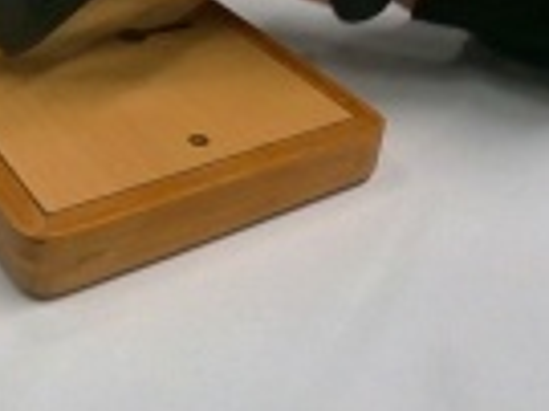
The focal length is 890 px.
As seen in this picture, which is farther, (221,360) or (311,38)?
(311,38)

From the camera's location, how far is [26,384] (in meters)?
0.20

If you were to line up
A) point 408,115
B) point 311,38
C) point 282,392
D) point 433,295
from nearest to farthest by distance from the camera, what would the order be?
1. point 282,392
2. point 433,295
3. point 408,115
4. point 311,38

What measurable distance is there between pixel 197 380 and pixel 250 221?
59mm

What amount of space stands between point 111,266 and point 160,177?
0.03 meters

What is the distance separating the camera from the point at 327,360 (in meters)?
0.22

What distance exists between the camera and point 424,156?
297 millimetres

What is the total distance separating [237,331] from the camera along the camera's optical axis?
22.5 cm

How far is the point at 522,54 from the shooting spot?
0.36 metres

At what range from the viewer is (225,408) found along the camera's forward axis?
0.21 meters

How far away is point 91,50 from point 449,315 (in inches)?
5.65

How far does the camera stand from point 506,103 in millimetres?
331

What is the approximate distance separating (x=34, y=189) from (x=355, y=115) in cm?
10.1

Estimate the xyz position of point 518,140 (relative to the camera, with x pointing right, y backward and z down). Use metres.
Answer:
(0.085, -0.313, -0.023)

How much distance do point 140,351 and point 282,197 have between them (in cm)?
6.7

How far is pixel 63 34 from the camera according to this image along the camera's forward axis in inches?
11.67

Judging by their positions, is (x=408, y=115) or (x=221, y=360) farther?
(x=408, y=115)

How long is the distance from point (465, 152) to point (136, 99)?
113mm

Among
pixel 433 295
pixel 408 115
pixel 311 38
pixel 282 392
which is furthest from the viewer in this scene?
pixel 311 38

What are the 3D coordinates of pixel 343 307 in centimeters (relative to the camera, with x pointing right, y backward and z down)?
(1.8, -23.6, 2.6)

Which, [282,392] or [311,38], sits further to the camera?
[311,38]

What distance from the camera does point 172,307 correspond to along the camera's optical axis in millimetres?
229

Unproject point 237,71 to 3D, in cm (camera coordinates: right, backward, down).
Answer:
(-1.2, -28.8, -4.4)
